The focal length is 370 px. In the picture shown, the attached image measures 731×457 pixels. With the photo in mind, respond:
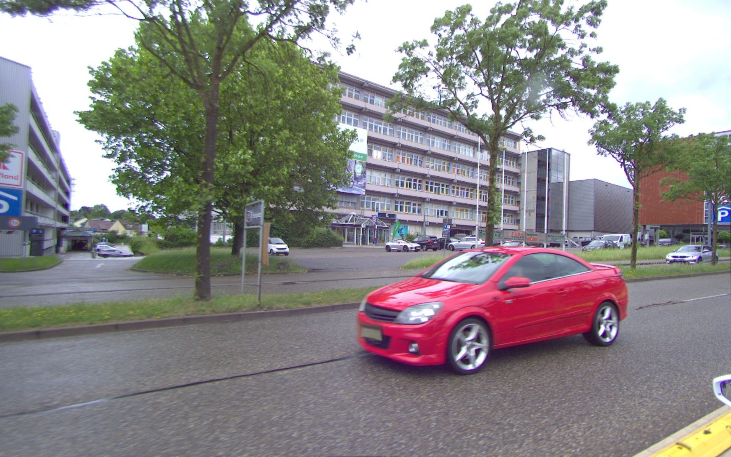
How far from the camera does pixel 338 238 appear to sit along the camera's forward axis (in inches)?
1880

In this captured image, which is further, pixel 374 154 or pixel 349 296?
pixel 374 154

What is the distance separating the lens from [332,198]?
18738 millimetres

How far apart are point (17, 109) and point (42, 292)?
338 inches

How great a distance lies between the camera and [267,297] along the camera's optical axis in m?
8.41

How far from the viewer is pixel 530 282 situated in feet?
16.0

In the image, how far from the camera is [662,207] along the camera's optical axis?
63.3 m

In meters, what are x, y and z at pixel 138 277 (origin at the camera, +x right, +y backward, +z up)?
(-8.17, -13.35, -1.56)

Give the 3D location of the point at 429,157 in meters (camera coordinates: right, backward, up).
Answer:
(11.68, -72.05, 13.59)

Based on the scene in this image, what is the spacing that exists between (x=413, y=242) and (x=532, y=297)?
3464cm

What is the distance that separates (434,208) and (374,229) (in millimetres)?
26884

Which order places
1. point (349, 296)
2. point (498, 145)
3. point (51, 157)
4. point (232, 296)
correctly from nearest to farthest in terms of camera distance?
point (232, 296)
point (349, 296)
point (498, 145)
point (51, 157)

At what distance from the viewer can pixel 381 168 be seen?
214 feet

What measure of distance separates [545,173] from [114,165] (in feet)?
87.3

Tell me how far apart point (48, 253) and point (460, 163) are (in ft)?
223

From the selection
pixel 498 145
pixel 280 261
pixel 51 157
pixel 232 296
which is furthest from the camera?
pixel 51 157

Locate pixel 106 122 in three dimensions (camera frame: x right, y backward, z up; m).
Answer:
(-10.98, -15.73, 4.38)

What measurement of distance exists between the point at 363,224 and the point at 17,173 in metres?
38.1

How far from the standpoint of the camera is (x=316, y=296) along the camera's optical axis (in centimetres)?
879

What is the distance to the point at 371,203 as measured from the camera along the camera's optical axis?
225ft

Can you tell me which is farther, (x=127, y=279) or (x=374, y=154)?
(x=374, y=154)

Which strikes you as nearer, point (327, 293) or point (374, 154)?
point (327, 293)

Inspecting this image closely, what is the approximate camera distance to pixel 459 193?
77.8 metres
